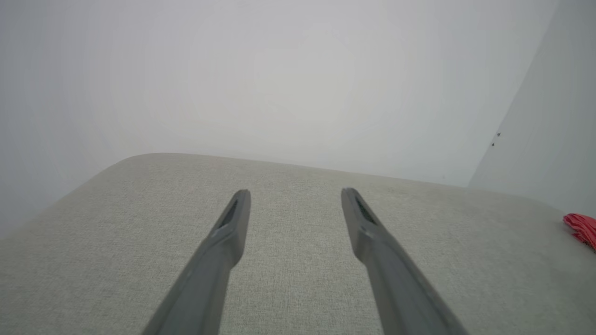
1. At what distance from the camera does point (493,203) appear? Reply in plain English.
Point (493,203) has a depth from the camera of 0.496 metres.
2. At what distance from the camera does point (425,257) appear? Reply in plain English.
Point (425,257) has a depth from the camera of 0.306 metres.
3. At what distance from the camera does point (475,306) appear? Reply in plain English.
Point (475,306) has a depth from the camera of 0.253 metres.
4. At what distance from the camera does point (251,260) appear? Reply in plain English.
Point (251,260) has a depth from the camera of 0.265 metres.
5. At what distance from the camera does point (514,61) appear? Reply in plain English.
Point (514,61) has a depth from the camera of 0.645 metres.
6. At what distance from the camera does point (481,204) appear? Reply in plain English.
Point (481,204) has a depth from the camera of 0.473 metres.
